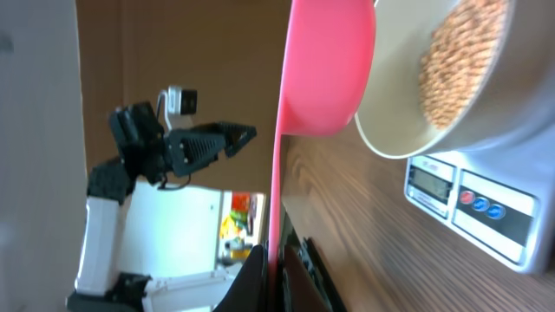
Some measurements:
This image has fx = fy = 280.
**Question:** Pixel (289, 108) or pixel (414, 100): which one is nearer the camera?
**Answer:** Pixel (289, 108).

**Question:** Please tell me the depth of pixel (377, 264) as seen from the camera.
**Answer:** About 16.1 in.

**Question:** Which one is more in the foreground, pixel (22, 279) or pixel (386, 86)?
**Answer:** Pixel (386, 86).

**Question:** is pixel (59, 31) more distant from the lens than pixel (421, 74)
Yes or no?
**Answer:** Yes.

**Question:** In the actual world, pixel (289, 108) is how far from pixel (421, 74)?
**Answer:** About 9.0 in.

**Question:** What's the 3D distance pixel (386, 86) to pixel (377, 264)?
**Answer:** About 10.2 in.

